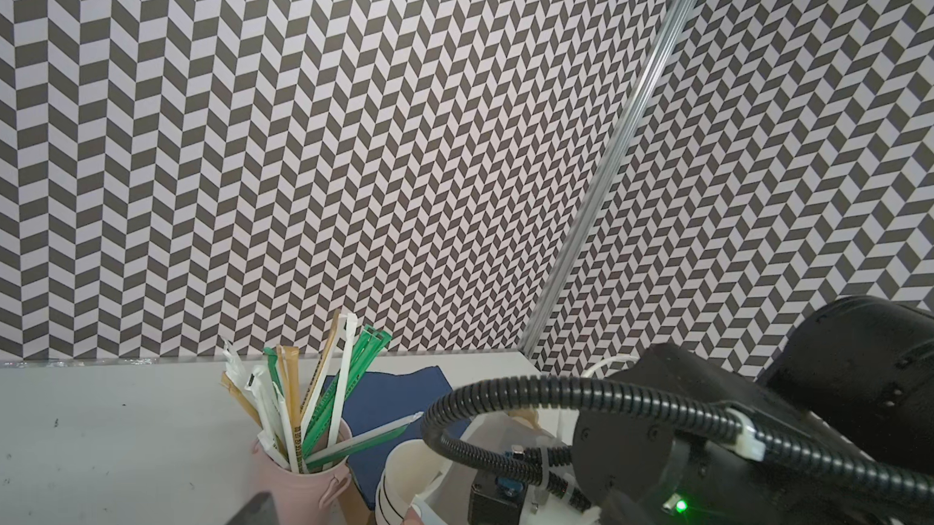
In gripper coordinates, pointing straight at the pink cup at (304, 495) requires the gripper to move down.
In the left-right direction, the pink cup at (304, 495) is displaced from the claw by 113 millimetres left.
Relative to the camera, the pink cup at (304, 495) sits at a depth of 398 millimetres.
